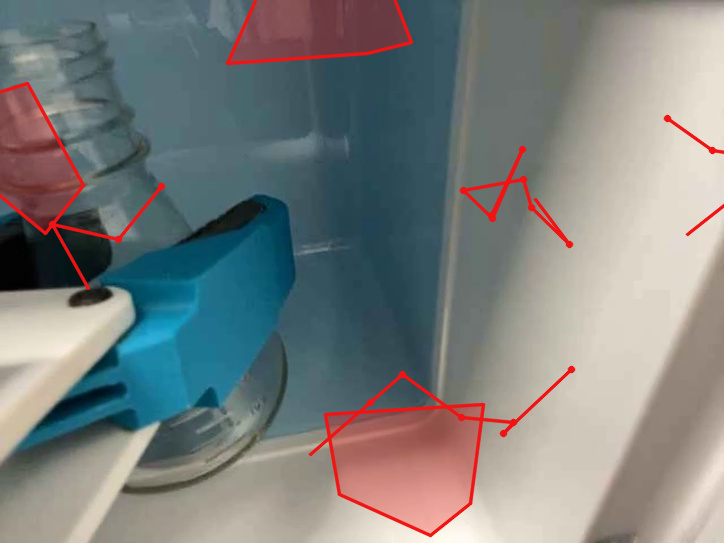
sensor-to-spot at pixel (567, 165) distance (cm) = 9.2
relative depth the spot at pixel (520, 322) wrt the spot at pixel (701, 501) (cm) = 2.3
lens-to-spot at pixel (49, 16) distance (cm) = 20.5
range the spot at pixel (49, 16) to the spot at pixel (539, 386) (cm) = 23.3
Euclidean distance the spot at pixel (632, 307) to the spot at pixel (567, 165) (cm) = 2.8
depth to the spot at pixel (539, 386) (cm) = 11.1
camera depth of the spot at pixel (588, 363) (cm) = 9.5
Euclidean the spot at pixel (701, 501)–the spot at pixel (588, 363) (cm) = 3.1
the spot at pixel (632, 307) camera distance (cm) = 8.3
